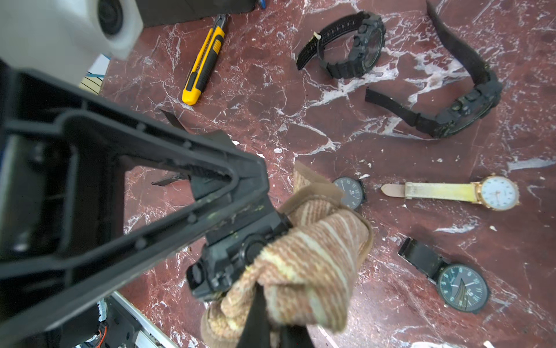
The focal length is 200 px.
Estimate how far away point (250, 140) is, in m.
0.303
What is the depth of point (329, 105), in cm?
26.7
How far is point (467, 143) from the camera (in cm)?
20.9
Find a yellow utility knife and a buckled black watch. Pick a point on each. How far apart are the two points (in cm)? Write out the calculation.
Yellow utility knife: at (205, 62), depth ≈ 33.8 cm
Buckled black watch: at (365, 22), depth ≈ 21.4 cm
Offset in the image plane ≈ 22.0 cm
Depth offset = 33.8 - 21.4 = 12.4 cm
Distance = √(offset in the image plane² + depth offset²) = √(22.0² + 12.4²) = 25.3 cm
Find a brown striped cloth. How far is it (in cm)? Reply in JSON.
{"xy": [305, 267], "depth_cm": 6.8}
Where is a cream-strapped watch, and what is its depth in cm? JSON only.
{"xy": [495, 192], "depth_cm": 18.7}
